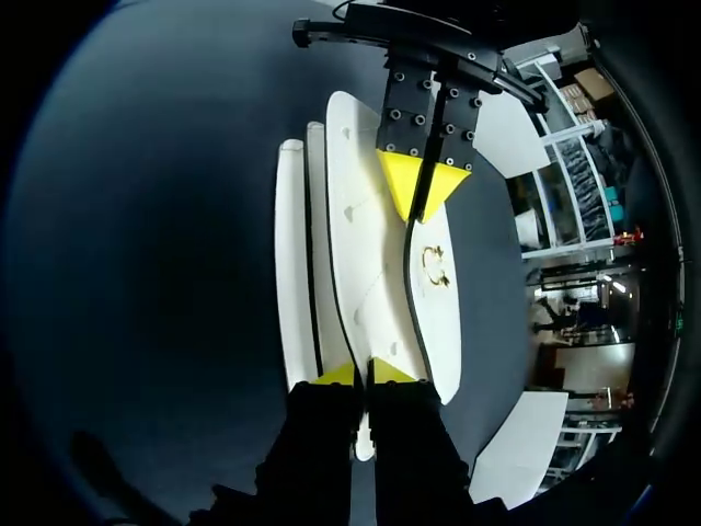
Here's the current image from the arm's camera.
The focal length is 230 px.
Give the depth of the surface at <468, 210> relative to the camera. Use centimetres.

31.2 cm

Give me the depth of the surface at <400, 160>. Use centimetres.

11.1 cm

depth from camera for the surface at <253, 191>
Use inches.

5.2 in

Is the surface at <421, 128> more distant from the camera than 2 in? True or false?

true

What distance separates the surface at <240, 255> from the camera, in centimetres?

12.5 cm

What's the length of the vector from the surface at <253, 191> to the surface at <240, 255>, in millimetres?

44 mm

